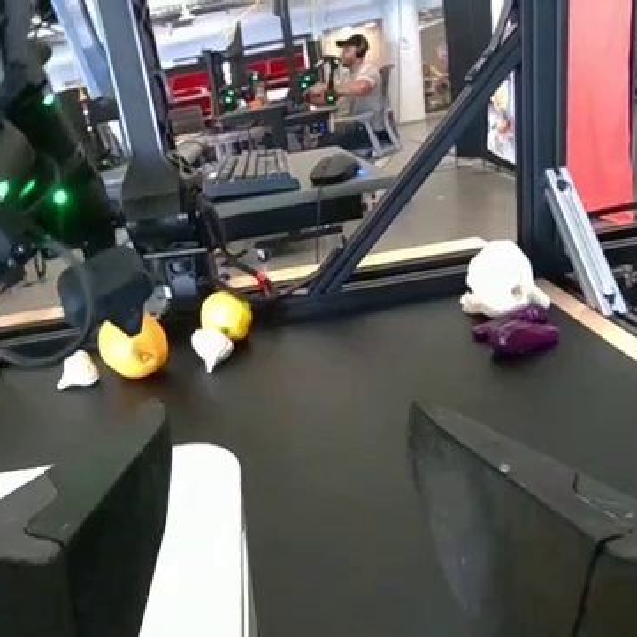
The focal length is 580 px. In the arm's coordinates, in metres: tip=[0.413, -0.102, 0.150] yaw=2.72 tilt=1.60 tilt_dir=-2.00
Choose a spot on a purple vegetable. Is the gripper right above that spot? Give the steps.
Purple vegetable: at (524, 337)
Spot straight below the gripper: below the picture
Offset right in the picture: about 0.189 m
Offset up in the picture: about 0.309 m
Picture right, in the arm's axes = (cos(yaw), sin(yaw)) = (cos(2.72), sin(2.72)) = (-0.912, 0.409)
Picture up, in the arm's axes = (-sin(yaw), cos(yaw)) = (-0.409, -0.912)
Move = offset right * picture right + offset up * picture up = 0.189 * (-0.912, 0.409) + 0.309 * (-0.409, -0.912) = (-0.299, -0.205) m
Target = tip + move = (0.413, -0.102) + (-0.299, -0.205) = (0.114, -0.307) m
Distance to move = sqrt((-0.299)^2 + (-0.205)^2) = 0.363 m
Lined up (within 0.02 m)? 0.363 >= 0.02, so no
